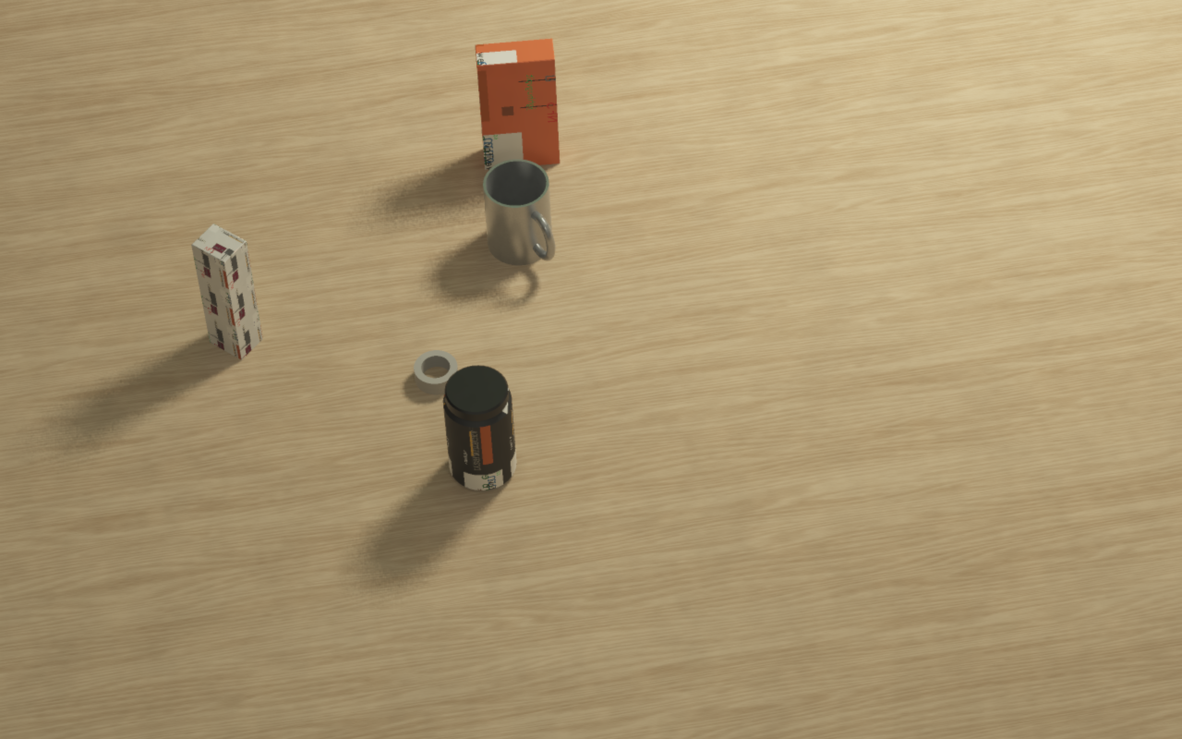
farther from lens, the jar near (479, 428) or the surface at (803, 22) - the surface at (803, 22)
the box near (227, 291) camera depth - 3.35 m
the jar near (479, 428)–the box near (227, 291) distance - 0.34 m
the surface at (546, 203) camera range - 3.46 m
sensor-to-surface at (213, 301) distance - 3.38 m
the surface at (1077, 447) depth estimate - 3.33 m
